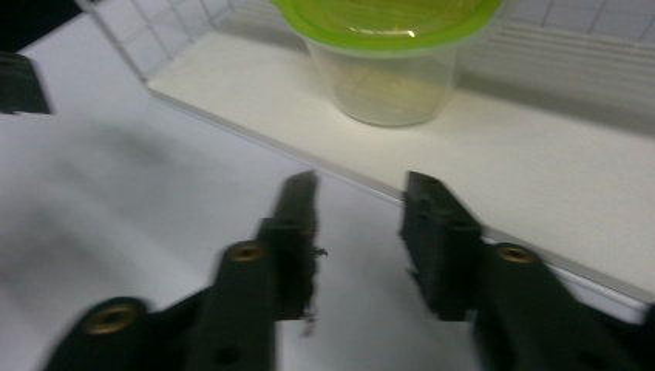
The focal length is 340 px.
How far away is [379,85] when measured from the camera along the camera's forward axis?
0.162m

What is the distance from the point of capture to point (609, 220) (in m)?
0.140

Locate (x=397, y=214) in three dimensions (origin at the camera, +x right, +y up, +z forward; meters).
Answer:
(0.036, -0.015, 0.173)

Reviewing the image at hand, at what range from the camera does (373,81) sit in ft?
0.526

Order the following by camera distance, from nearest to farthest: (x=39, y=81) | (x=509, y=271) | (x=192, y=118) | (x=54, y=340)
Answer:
(x=509, y=271) → (x=39, y=81) → (x=54, y=340) → (x=192, y=118)

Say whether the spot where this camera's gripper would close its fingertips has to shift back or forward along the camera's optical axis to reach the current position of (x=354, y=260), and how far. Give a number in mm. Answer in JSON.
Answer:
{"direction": "forward", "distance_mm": 50}

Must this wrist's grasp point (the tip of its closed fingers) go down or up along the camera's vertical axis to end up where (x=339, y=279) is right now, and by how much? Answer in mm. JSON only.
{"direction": "down", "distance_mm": 38}

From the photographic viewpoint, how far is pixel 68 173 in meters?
0.230

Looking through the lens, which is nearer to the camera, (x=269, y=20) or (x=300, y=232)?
(x=300, y=232)

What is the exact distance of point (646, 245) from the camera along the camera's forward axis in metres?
0.133

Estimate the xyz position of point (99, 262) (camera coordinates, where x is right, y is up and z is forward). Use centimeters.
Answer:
(-12.6, -4.3, 18.5)

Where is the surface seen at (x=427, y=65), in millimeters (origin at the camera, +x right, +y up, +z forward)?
(45, 54, 152)

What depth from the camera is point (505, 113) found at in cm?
18.1

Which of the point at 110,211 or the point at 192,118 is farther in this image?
the point at 192,118

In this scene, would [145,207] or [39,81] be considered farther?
[145,207]

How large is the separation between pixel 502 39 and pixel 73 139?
31.2cm

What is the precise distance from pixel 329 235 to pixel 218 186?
0.078 m

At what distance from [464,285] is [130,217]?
192mm

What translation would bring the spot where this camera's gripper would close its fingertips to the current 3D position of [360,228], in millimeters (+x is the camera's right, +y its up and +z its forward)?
(8, -15, 59)

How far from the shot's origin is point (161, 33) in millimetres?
323

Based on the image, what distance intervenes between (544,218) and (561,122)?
0.196ft

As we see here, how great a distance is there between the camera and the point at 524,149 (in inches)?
6.56

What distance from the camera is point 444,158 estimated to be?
17.2 cm

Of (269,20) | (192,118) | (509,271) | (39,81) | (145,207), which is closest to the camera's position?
(509,271)

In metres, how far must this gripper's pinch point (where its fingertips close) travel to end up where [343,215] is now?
0.066

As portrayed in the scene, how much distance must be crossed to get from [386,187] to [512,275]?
0.352 ft

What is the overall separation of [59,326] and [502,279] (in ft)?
0.668
